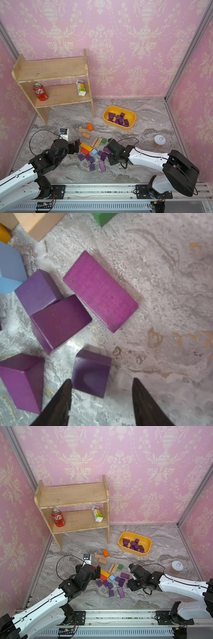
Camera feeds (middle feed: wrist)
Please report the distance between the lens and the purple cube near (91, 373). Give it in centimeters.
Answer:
10.0 centimeters
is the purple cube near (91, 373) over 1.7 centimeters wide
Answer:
yes
